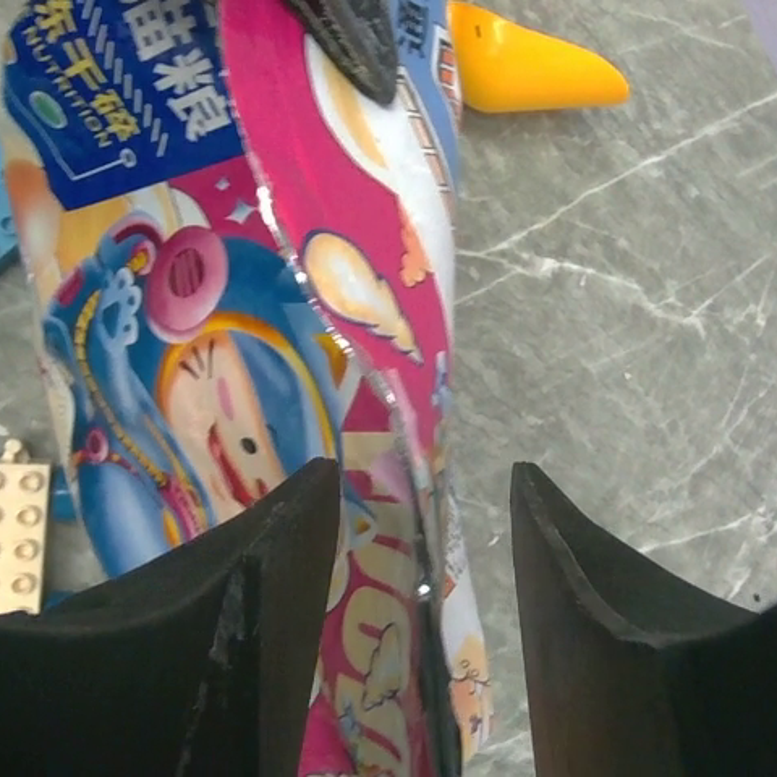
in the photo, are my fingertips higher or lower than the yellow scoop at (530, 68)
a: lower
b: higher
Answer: a
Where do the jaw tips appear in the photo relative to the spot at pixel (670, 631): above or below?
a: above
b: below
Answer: a
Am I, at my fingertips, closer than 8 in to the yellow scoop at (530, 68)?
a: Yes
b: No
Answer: b
